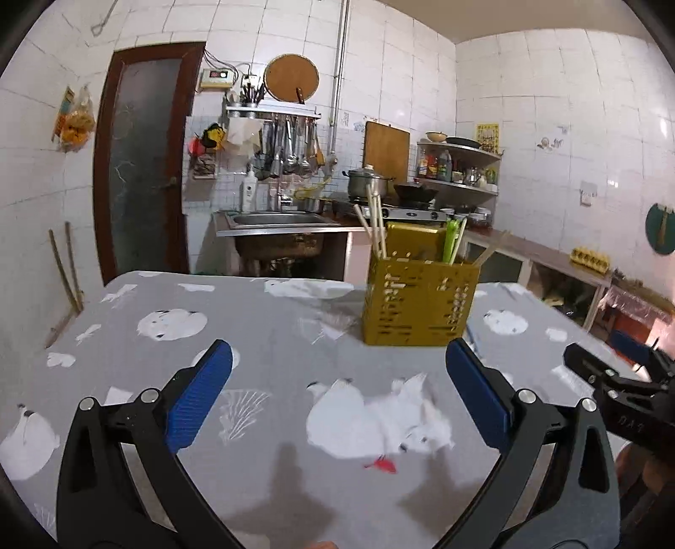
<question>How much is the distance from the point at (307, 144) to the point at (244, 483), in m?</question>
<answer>About 1.665 m</answer>
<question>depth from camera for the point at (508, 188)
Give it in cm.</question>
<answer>About 177.0 cm</answer>
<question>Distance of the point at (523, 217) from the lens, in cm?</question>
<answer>About 169.0 cm</answer>
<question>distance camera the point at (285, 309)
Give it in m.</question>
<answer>About 0.435 m</answer>
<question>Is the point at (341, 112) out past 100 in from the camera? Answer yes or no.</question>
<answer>No</answer>
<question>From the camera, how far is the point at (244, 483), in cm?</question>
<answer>About 14.7 cm</answer>
